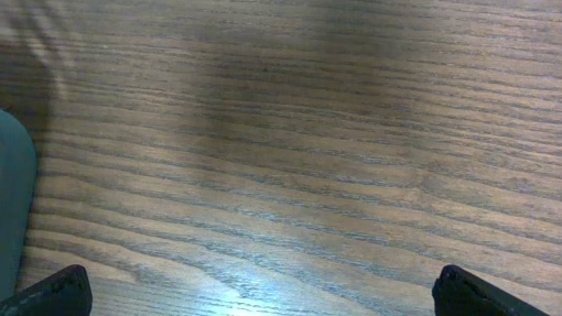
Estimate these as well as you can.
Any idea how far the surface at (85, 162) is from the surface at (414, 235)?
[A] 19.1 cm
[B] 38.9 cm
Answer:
[A]
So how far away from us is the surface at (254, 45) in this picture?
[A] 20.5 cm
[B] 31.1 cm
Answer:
[A]
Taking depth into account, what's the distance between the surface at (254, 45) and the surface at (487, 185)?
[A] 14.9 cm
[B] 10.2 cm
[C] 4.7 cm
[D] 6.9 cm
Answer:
[A]
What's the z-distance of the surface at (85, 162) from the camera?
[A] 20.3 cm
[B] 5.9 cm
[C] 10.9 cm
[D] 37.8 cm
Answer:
[A]
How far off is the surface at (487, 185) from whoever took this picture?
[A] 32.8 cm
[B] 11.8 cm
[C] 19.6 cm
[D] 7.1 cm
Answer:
[C]
